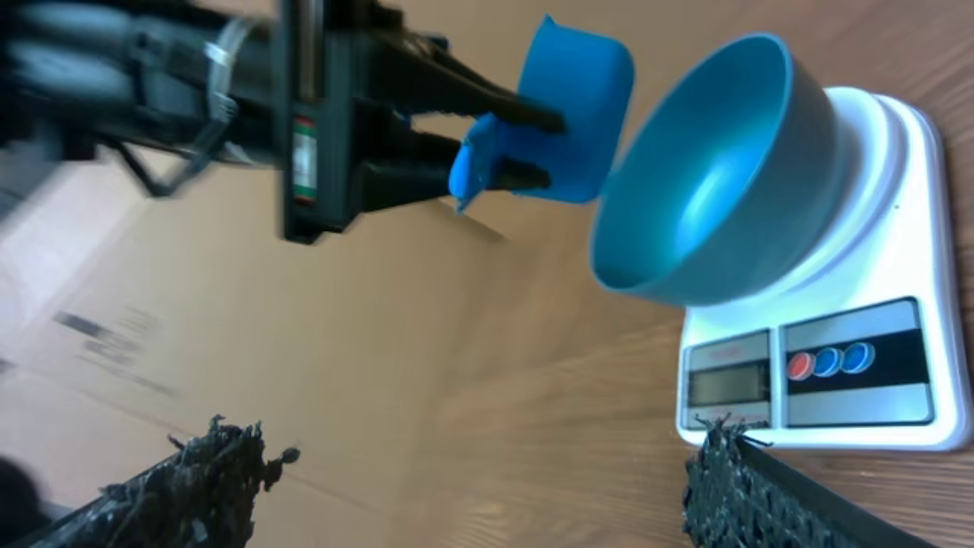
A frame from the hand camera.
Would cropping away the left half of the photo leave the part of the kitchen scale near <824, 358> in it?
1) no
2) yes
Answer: 2
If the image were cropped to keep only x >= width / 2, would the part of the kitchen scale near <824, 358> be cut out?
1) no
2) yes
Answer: 1
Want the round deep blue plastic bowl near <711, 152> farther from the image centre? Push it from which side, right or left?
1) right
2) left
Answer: 2
